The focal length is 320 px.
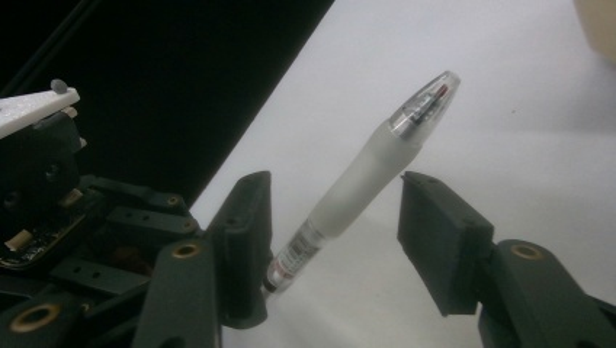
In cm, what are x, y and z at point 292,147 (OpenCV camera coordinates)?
(-1.6, -2.9, 33.8)

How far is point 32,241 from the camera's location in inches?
5.40

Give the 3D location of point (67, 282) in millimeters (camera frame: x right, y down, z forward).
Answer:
(-96, 43, 126)

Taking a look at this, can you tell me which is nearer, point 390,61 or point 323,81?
point 390,61

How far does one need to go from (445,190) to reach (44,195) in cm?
16.9

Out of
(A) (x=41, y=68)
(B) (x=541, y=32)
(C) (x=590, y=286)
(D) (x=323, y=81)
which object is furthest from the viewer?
(A) (x=41, y=68)

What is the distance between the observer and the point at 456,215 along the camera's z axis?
0.239 ft

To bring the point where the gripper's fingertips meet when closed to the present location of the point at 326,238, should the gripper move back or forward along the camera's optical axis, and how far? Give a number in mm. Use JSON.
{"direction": "back", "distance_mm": 18}

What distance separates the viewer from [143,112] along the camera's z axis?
1040 mm

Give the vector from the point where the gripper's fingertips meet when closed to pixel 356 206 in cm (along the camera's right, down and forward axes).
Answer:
(0.4, 0.2, -2.9)

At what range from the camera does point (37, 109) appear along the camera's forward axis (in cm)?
12.9

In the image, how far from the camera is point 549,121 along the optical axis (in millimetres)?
156

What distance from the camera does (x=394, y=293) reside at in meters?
0.16

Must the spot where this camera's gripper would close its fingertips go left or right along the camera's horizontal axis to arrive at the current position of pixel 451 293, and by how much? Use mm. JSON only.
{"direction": "right", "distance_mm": 25}

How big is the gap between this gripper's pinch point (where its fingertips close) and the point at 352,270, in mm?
97

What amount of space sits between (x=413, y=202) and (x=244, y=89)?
117.6cm

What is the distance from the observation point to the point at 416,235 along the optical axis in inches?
3.55

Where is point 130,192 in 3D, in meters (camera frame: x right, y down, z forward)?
(-0.092, 0.009, 0.163)

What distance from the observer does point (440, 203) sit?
0.256ft

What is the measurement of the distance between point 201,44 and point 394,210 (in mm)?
1097

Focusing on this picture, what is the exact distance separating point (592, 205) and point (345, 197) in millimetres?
112

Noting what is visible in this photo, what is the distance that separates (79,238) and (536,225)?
0.675 feet

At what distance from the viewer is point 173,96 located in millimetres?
1075

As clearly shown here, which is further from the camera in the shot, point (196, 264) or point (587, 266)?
point (587, 266)

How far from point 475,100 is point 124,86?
3.573 ft

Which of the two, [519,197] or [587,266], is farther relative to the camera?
[519,197]

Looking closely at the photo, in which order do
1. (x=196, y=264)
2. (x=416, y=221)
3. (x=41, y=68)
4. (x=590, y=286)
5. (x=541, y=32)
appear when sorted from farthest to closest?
(x=41, y=68)
(x=541, y=32)
(x=590, y=286)
(x=416, y=221)
(x=196, y=264)
